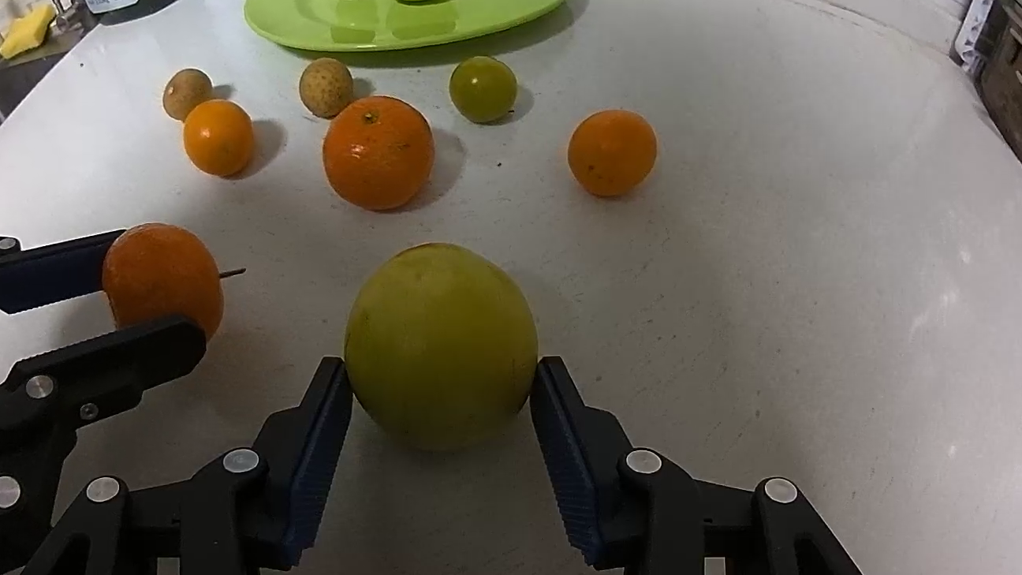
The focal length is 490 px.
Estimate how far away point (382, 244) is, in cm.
17.4
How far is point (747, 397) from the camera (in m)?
0.13
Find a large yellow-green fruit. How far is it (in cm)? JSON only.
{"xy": [441, 341], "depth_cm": 10.2}
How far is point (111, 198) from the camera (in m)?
0.20
